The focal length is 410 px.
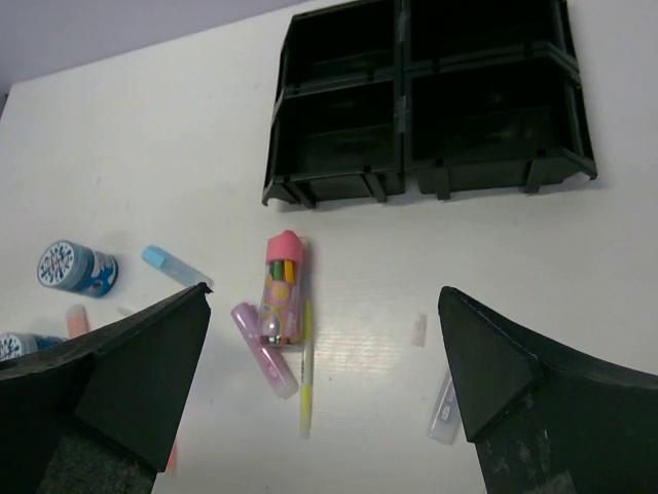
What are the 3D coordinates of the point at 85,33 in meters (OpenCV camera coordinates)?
(-0.437, -0.365, 0.691)

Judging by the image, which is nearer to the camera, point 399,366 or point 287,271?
point 399,366

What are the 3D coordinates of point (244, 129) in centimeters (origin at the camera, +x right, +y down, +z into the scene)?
(-13.5, -16.5, 57.9)

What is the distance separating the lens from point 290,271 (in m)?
0.45

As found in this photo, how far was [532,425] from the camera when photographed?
0.258 ft

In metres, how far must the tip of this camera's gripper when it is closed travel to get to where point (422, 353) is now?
0.29

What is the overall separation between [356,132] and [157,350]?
44.3cm

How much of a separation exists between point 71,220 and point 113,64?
1.003 ft

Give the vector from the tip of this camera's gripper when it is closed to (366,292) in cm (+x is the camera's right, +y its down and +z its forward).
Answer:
(3.7, 3.5, 29.8)

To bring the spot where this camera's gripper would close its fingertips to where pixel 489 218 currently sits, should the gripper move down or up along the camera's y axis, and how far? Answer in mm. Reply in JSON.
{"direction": "up", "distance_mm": 46}

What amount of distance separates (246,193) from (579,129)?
0.39 m

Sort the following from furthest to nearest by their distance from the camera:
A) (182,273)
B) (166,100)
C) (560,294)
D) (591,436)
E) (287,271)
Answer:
(166,100) > (182,273) > (287,271) > (560,294) > (591,436)

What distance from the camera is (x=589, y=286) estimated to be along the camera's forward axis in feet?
1.25

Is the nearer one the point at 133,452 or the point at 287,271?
the point at 133,452

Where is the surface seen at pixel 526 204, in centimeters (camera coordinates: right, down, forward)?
(19.9, -4.2, 42.4)

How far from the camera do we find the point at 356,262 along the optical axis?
46.2 centimetres

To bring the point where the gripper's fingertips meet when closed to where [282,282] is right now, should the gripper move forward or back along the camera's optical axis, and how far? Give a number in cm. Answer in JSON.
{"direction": "forward", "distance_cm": 29.1}

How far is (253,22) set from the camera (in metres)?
0.65

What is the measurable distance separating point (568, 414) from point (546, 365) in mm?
12

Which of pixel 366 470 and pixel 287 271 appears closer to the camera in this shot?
pixel 366 470

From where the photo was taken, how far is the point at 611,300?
37.3cm

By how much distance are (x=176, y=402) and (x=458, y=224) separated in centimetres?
37.2

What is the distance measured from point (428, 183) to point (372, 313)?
0.15m

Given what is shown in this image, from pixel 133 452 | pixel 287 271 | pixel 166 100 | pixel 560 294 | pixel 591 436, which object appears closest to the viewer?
pixel 591 436

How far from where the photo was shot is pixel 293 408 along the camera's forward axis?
1.417 ft

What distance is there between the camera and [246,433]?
43.9 cm

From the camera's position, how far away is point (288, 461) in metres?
0.42
